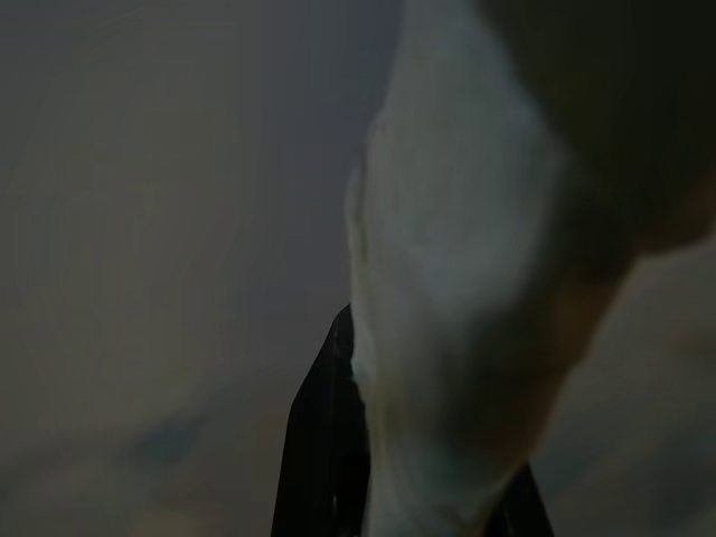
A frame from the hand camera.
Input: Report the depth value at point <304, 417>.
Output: Somewhere near 7.2 centimetres.
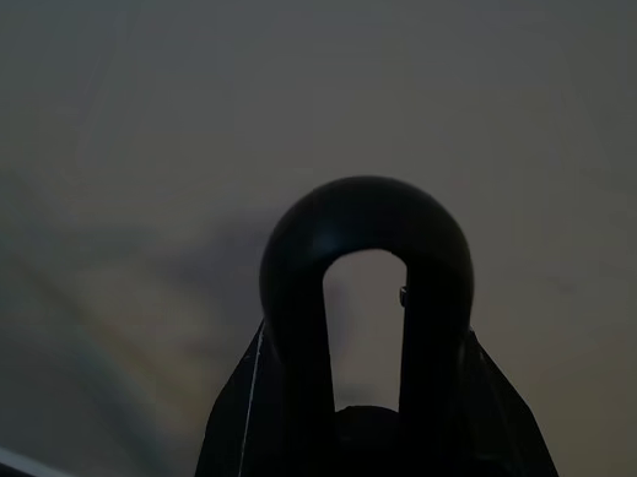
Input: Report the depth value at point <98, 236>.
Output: Somewhere near 30.4 centimetres.
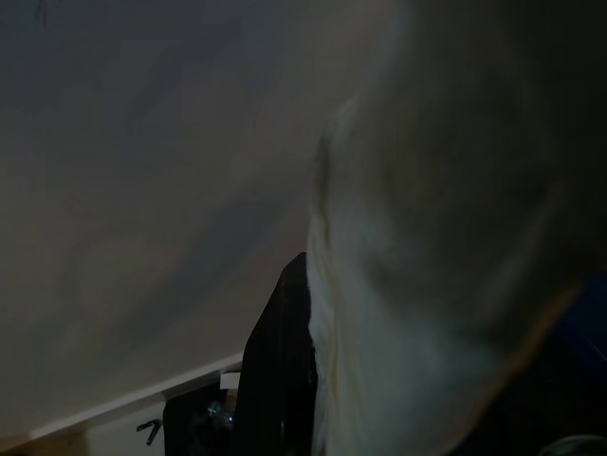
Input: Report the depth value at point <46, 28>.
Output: Somewhere near 20.8 centimetres.
